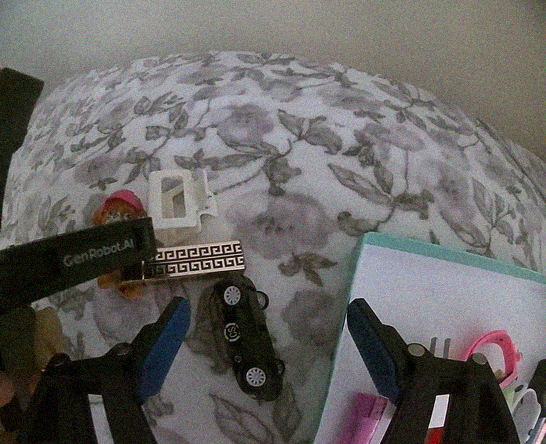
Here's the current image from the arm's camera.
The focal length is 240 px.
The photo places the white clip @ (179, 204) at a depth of 16.1 cm.
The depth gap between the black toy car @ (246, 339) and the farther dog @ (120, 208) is 4.1 cm.
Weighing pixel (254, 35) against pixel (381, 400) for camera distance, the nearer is pixel (381, 400).
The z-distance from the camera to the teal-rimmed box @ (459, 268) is 14.1 cm.
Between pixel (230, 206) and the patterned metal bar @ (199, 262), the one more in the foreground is the patterned metal bar @ (199, 262).
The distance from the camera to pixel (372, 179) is 19.3 cm.
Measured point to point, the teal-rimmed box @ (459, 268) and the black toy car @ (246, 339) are 15.8 cm apart.
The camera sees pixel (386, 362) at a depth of 6.4 cm.
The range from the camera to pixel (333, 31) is 28.7 cm.
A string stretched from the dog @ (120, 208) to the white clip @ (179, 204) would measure 4.7 cm.
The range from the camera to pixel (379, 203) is 18.1 cm.
